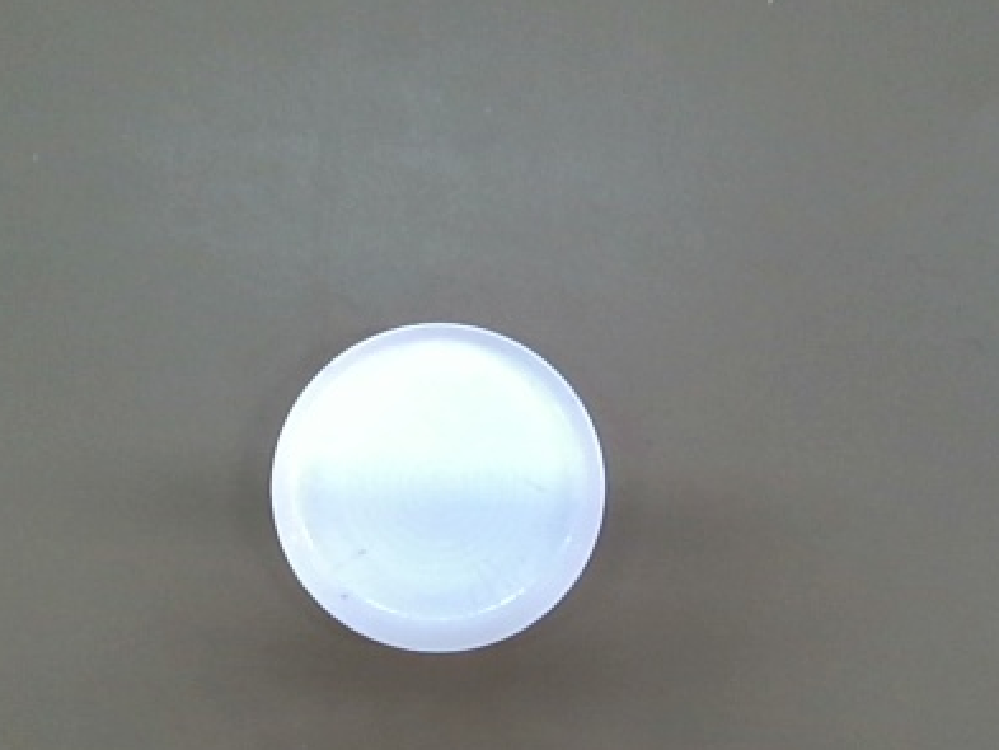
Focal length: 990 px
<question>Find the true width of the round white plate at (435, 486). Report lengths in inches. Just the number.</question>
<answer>7.3</answer>
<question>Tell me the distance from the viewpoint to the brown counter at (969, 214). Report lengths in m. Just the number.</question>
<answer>0.546</answer>
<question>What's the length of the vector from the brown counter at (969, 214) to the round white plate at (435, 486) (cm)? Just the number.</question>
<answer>33.5</answer>
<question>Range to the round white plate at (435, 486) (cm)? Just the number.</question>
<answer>55.9</answer>
